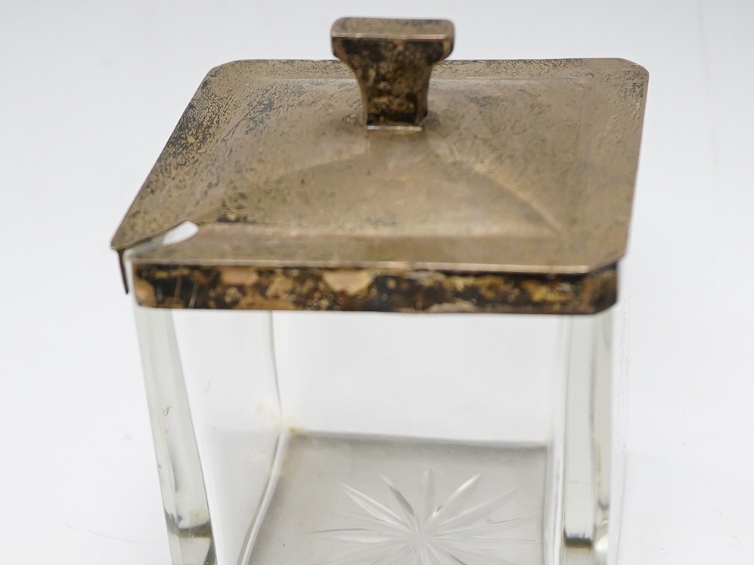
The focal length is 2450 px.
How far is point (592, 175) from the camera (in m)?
0.429
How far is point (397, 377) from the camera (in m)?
0.454
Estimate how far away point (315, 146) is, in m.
0.438
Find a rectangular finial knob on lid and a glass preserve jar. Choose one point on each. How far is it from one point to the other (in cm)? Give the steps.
Rectangular finial knob on lid: at (392, 62), depth ~ 43.2 cm
Glass preserve jar: at (389, 349), depth ~ 44.8 cm
Gap across the image ~ 4.9 cm
Depth gap = 44.8 - 43.2 = 1.6 cm
Distance = sqrt(gap across the image**2 + depth gap**2) = sqrt(4.9**2 + 1.6**2) = 5.2 cm
